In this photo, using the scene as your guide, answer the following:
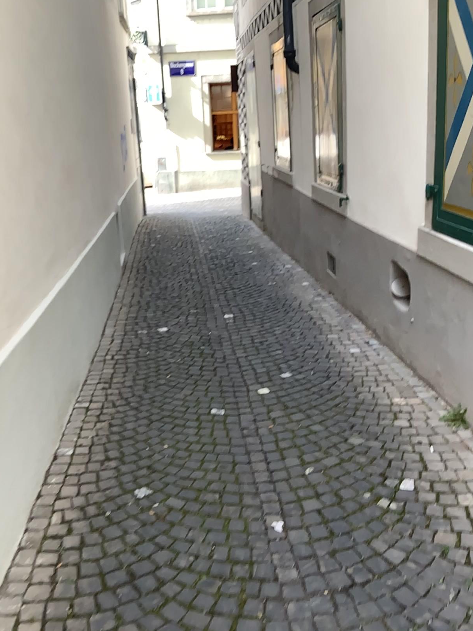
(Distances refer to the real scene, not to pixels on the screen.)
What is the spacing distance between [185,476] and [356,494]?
2.53 ft

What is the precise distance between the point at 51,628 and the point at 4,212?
1526 mm

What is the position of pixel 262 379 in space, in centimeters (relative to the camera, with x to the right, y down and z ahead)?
(16, 41, 404)

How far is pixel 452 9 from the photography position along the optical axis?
2.88 m

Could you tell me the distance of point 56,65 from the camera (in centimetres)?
382

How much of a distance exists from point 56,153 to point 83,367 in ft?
4.48

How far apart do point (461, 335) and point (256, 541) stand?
154cm

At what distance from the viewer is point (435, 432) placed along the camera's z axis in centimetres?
316

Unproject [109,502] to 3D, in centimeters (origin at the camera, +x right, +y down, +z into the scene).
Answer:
(-54, 80, 269)

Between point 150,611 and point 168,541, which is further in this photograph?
point 168,541

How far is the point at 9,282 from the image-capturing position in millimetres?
2528

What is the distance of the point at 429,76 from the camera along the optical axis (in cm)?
330

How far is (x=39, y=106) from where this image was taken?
321cm

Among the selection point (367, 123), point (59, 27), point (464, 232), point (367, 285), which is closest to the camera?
point (464, 232)

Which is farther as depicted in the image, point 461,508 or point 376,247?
point 376,247

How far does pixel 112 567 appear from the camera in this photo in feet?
7.52

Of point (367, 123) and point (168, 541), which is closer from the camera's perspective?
point (168, 541)

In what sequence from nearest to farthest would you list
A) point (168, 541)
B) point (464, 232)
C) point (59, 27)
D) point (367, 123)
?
point (168, 541), point (464, 232), point (59, 27), point (367, 123)

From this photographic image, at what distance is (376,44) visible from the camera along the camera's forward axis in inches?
161

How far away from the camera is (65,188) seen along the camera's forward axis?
12.6 ft

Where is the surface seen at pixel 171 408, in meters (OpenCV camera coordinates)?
(-0.38, 0.54, 3.64)

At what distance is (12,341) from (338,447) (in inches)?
64.2

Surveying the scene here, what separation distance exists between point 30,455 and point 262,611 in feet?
3.83
